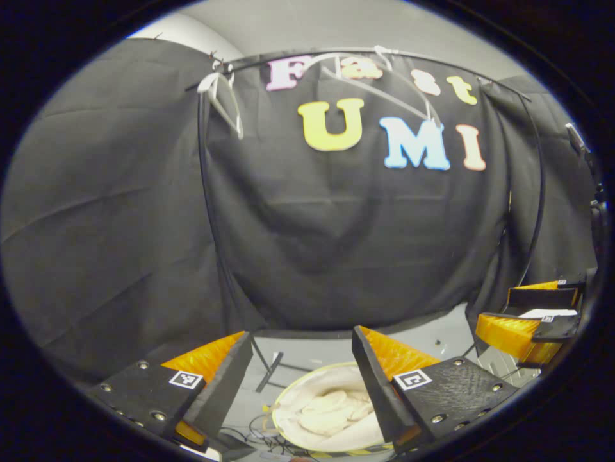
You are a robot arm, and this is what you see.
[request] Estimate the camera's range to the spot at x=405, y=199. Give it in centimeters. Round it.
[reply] 48 centimeters
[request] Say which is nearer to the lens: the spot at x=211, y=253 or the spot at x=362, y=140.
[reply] The spot at x=362, y=140
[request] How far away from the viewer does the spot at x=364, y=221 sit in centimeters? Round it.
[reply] 51 centimeters
